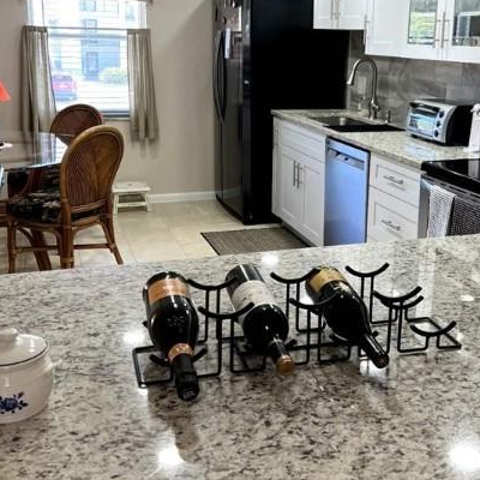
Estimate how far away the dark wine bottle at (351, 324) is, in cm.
121.6
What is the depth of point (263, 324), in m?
1.155
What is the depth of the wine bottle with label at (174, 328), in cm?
112.8
